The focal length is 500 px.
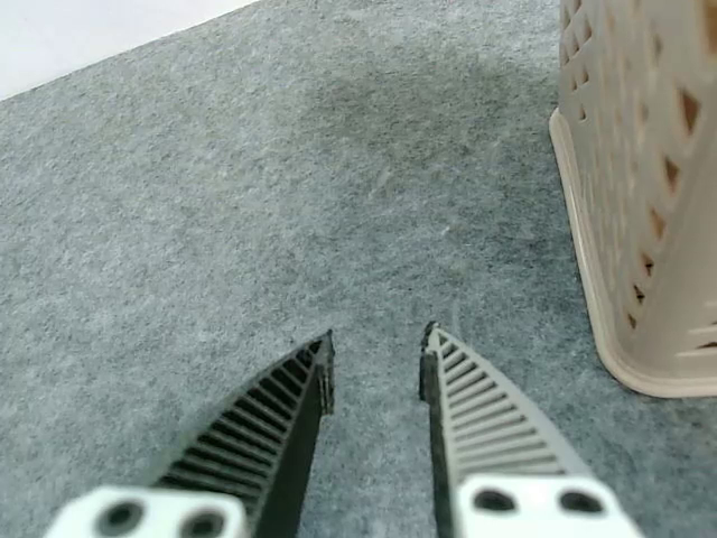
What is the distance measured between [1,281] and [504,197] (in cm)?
27.5

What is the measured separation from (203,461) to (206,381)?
0.433ft

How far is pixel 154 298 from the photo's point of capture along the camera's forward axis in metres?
0.244

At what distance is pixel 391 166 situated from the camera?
9.59 inches

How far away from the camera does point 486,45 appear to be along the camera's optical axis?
0.884 ft

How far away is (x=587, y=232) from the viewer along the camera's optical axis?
18.3 cm

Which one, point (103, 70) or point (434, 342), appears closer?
point (434, 342)

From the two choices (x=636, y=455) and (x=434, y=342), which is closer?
(x=434, y=342)

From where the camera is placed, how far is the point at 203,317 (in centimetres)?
22.9

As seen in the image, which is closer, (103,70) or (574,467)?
(574,467)

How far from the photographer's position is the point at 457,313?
19.3cm

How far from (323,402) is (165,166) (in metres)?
0.224

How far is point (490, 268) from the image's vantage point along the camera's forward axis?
19.8 cm

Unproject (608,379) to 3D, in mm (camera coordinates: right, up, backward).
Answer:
(81, -36, -164)

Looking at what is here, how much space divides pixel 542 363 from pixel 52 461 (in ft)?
0.659

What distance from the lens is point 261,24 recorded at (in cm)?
35.7

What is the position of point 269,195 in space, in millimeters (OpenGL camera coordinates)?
(-45, 37, -258)
